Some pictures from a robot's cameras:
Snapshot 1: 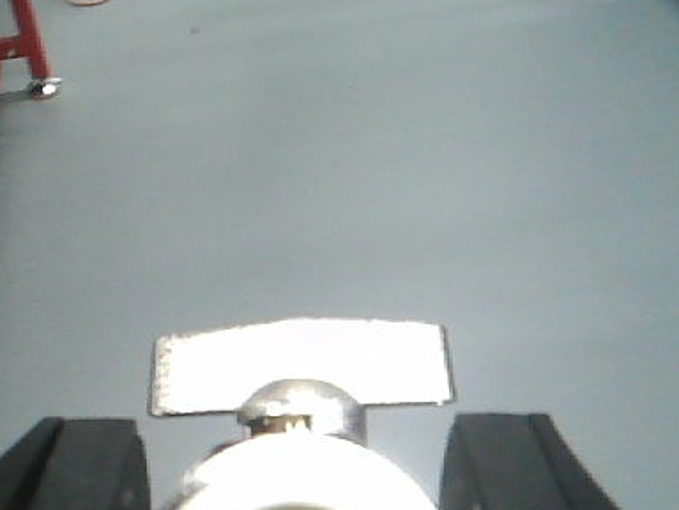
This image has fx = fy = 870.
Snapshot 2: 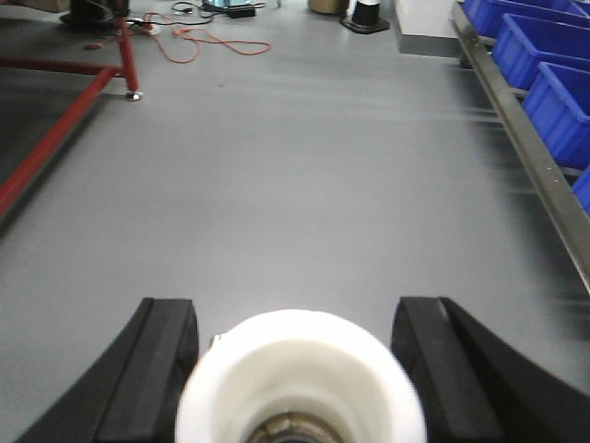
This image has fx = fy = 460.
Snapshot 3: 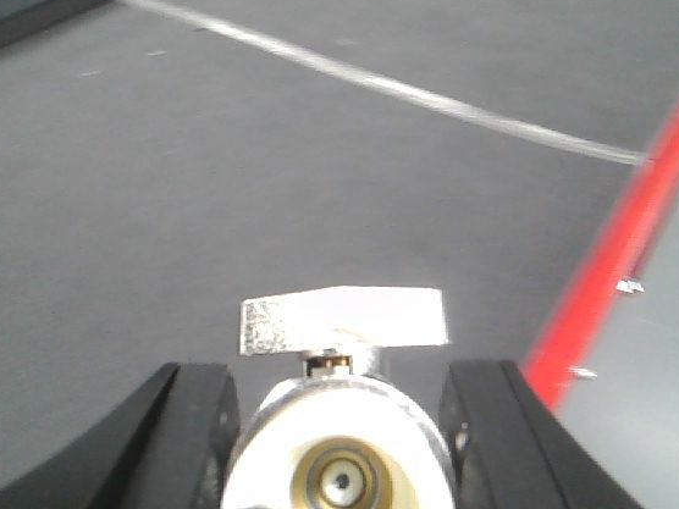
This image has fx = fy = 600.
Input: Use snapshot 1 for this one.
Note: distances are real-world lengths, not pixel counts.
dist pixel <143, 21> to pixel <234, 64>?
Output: about 1.1 ft
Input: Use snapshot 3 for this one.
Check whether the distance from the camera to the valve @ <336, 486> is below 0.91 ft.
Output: yes
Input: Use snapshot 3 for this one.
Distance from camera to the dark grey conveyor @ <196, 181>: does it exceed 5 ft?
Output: no
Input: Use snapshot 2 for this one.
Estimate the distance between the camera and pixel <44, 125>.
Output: about 6.6 ft
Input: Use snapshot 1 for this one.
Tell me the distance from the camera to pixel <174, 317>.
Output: about 5.0 ft
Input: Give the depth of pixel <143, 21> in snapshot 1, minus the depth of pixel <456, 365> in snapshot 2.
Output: 7.0 ft
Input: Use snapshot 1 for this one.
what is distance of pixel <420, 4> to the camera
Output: about 7.4 ft
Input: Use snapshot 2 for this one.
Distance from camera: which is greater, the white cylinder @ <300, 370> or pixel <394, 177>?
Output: pixel <394, 177>
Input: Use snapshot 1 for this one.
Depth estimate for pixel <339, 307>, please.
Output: about 5.1 ft
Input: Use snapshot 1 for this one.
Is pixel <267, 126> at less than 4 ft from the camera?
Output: no
